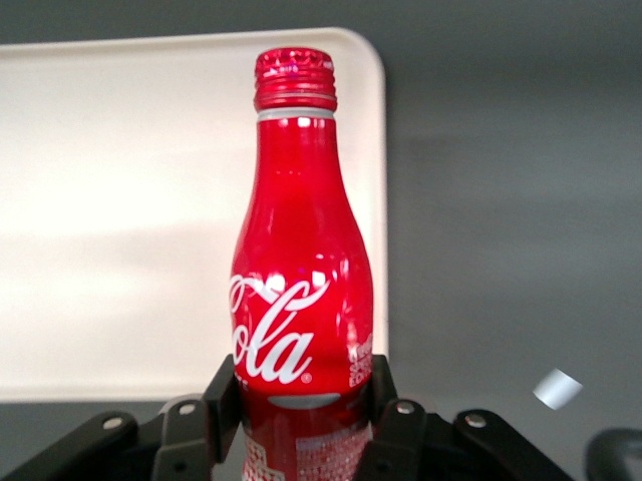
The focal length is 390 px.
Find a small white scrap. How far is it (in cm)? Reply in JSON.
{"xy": [556, 389], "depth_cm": 31.1}
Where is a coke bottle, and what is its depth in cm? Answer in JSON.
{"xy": [300, 271], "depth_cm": 11.6}
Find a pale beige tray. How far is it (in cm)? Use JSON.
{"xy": [120, 200], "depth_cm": 29.5}
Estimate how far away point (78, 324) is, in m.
0.310
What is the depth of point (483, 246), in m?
0.295
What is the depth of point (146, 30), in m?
0.275
